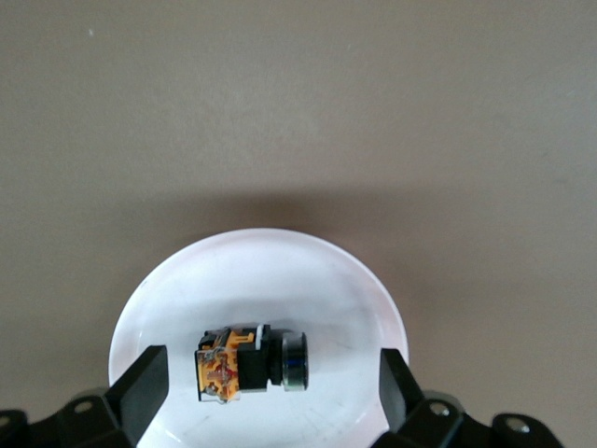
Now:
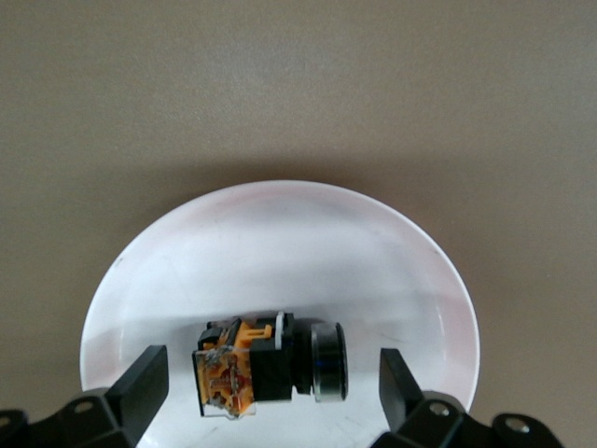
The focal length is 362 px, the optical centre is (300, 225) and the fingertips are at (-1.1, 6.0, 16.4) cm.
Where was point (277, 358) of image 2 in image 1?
[257, 357]
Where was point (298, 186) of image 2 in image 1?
[275, 232]
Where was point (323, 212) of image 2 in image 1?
[293, 250]
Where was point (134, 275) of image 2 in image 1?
[152, 294]
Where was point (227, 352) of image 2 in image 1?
[220, 351]
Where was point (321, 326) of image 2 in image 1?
[290, 334]
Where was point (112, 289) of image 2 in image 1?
[135, 304]
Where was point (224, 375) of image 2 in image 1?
[217, 369]
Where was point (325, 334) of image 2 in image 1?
[292, 340]
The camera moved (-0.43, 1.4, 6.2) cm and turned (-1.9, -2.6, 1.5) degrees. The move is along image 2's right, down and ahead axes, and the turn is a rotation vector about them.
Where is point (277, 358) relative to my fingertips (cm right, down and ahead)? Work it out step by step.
In image 1: (257, 357)
Lens distortion: small
Without the rotation = (257, 357) rotated by (1.9, 2.6, -1.5) degrees = (277, 344)
Parallax in y = 344 − 358 = -14 px
Pixels from centre = 344 − 225 = 119 px
Depth = (focal length × move down − pixels from centre × move ahead) / parallax = (362 × 1.4 − 119 × 6.2) / (-14) = (506.8 − 737.8) / (-14) = -231 / (-14) = 16.5 cm
Right of the camera = (x − centre x) × depth / focal length = (277 − 300) × 16.5 / 362 = -1.0 cm
Down from the camera = (y − centre y) × depth / focal length = (358 − 225) × 16.5 / 362 = 6.1 cm
From the fingertips = (right, down, depth) − fingertips = (-1.0, 6.1, 16.5) − (-1.1, 6.0, 16.4) = (0.1, 0.1, 0.1) cm
Between the fingers? yes
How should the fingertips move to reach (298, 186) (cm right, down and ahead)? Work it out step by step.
In image 1: (275, 232)
Lens distortion: small
Without the rotation = (275, 232) rotated by (1.9, 2.6, -1.5) degrees = (292, 220)
Parallax in y = 220 − 186 = 34 px
Pixels from centre = 220 − 225 = -5 px
Depth = (focal length × move down − pixels from centre × move ahead) / parallax = (362 × 1.4 − (-5) × 6.2) / 34 = (506.8 − (-31)) / 34 = 537.8 / 34 = 15.8 cm
Right of the camera = (x − centre x) × depth / focal length = (298 − 300) × 15.8 / 362 = -0.1 cm
Down from the camera = (y − centre y) × depth / focal length = (186 − 225) × 15.8 / 362 = -1.7 cm
From the fingertips = (right, down, depth) − fingertips = (-0.1, -1.7, 15.8) − (-1.1, 6.0, 16.4) = (1.0, -7.7, -0.6) cm
Between the fingers? no
